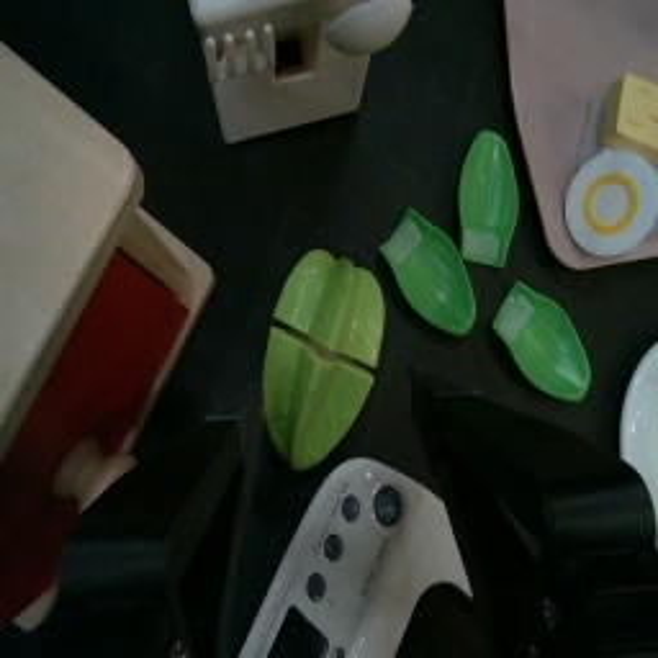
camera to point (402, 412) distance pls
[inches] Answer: 7 inches
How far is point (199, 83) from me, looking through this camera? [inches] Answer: 7 inches
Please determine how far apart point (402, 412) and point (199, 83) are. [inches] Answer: 6 inches
